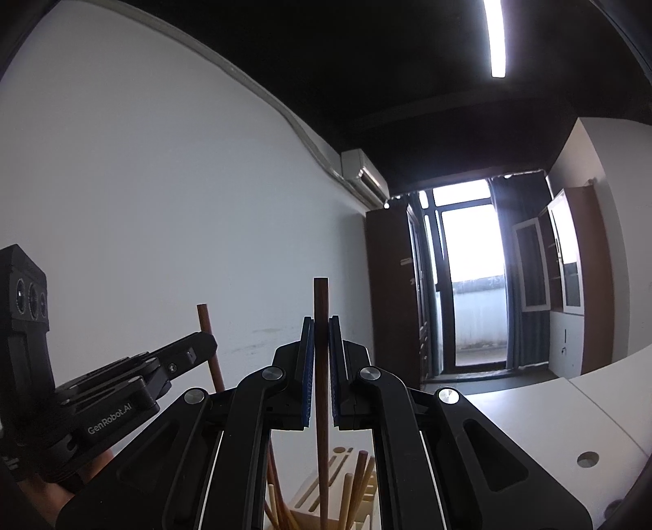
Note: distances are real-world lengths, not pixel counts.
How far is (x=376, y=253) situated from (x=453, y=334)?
1567 millimetres

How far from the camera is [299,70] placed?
1481 mm

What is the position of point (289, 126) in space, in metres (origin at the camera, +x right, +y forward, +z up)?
(-0.237, 1.440, 0.916)

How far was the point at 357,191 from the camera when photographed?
2254 mm

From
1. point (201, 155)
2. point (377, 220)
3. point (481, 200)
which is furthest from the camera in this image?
point (481, 200)

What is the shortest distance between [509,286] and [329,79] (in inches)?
110.20

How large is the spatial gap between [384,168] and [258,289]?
2345 mm

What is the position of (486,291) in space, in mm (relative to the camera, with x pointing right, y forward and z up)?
(1977, 2621, -299)

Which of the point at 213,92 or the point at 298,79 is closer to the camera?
the point at 213,92

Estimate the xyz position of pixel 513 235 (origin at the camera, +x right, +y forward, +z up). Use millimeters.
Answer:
(2167, 2287, 359)

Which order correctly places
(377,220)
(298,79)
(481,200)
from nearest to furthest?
(298,79), (377,220), (481,200)

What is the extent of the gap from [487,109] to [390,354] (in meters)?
2.58

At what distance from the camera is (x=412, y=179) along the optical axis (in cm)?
286.0

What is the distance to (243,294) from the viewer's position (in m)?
0.98

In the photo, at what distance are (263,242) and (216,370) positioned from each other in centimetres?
104.0

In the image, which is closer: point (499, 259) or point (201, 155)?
point (201, 155)

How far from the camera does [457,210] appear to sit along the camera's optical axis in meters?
2.87

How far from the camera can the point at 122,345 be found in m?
0.51

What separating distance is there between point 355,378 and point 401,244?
7.200 ft

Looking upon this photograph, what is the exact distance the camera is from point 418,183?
9.330 feet

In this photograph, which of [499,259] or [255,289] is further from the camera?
[499,259]

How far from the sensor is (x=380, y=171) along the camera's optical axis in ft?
9.27

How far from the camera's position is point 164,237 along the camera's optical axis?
0.69 meters
